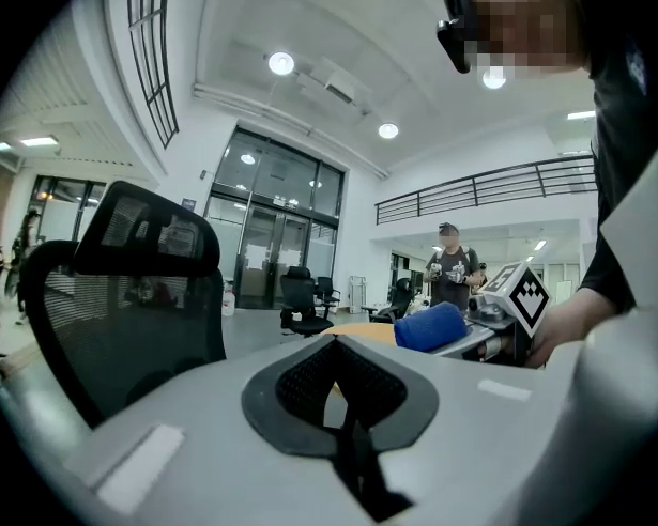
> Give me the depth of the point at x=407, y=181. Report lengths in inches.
168.6
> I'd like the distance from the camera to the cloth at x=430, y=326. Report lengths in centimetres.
17.1
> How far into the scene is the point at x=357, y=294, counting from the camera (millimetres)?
4839
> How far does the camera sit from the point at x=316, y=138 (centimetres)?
380.4
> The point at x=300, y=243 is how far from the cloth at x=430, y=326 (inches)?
160.9
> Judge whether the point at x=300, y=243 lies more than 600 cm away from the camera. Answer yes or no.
No
